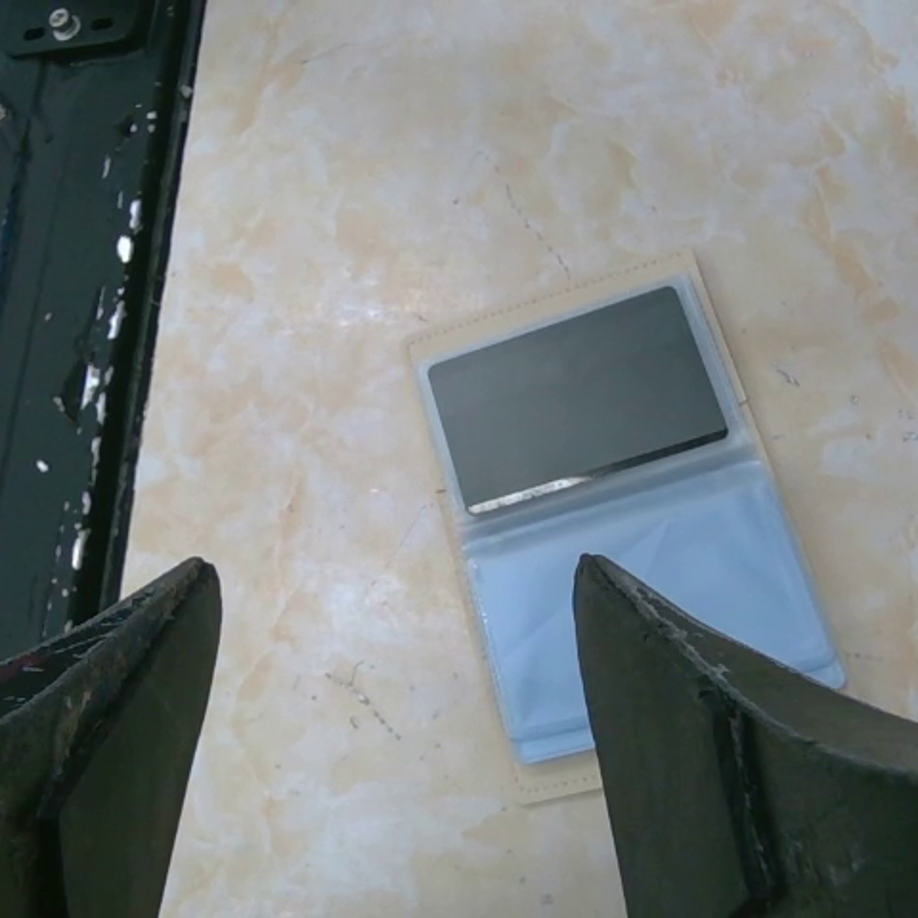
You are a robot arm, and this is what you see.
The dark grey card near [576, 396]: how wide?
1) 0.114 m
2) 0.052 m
2)
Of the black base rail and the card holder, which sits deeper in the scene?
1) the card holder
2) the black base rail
2)
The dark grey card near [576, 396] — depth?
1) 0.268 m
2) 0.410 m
1)
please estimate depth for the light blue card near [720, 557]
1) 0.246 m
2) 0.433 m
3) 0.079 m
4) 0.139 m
1)
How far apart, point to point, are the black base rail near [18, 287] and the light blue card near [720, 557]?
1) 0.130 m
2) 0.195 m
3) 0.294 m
3)
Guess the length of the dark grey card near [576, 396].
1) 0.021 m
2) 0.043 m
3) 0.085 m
3)
